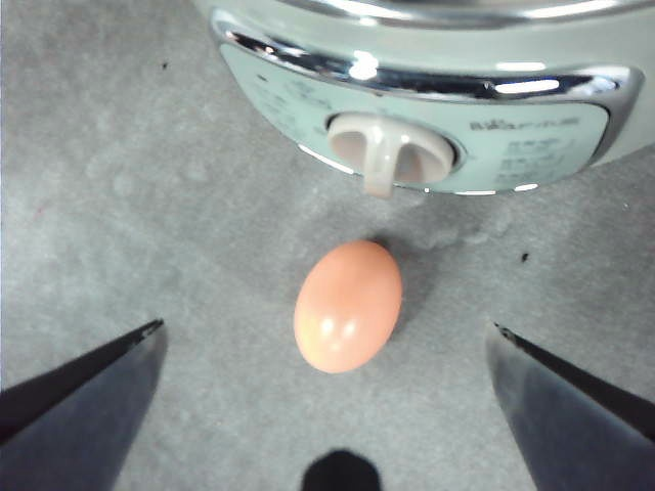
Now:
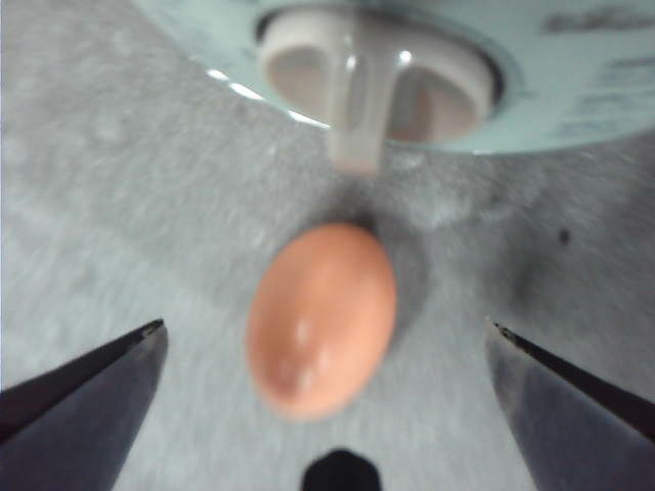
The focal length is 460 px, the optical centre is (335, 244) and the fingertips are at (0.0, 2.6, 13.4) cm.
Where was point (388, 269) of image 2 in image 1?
[397, 276]
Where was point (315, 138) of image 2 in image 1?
[346, 182]
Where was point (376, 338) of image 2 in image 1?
[385, 324]
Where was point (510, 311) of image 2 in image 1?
[486, 310]
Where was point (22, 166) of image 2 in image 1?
[128, 196]
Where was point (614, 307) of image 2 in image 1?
[561, 309]
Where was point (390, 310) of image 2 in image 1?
[396, 305]
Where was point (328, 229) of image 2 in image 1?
[356, 244]
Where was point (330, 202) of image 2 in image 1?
[356, 227]
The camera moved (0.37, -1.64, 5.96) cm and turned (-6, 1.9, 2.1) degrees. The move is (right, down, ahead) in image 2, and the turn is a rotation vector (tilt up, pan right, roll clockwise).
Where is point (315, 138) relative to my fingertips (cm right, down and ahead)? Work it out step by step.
Same point in image 1: (346, 182)
Lens distortion: small, but the point shifts too little to triangulate reliably
Estimated depth: about 16.5 cm
Right of the camera = (x - centre x) * depth / focal length = (315 - 335) * 16.5 / 460 = -0.7 cm
Down from the camera = (y - centre y) * depth / focal length = (138 - 244) * 16.5 / 460 = -3.8 cm
From the fingertips = (right, down, depth) - fingertips = (-0.7, -3.8, 16.5) - (0.0, 2.6, 13.4) = (-0.7, -6.4, 3.1) cm
If I closed now, would that point be between the fingertips? no
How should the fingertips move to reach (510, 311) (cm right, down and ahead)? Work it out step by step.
Same point in image 1: (486, 310)
Lens distortion: small
Corrected for the turn = (486, 310) rotated by (6, -1.9, -2.1) degrees = (469, 256)
Parallax in y = 256 - 311 = -55 px
Pixels from centre = 256 - 244 = 12 px
Depth = (focal length * move down - pixels from centre * move ahead) / parallax = (460 * (-1.64) - 12 * 5.96) / (-55) = (-754.4 - 71.52) / (-55) = -825.92 / (-55) = 15.0 cm
Right of the camera = (x - centre x) * depth / focal length = (510 - 335) * 15.0 / 460 = 5.7 cm
Down from the camera = (y - centre y) * depth / focal length = (311 - 244) * 15.0 / 460 = 2.2 cm
From the fingertips = (right, down, depth) - fingertips = (5.7, 2.2, 15.0) - (0.0, 2.6, 13.4) = (5.7, -0.4, 1.6) cm
If I closed now, would that point be between the fingertips? no
